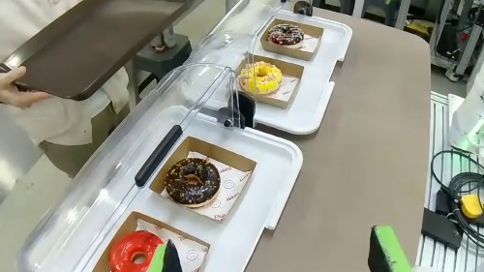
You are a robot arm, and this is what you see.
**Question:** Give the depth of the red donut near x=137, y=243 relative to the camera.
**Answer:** 0.493 metres

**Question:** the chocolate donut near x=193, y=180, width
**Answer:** 0.091 metres

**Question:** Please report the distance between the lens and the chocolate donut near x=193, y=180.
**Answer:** 0.579 metres

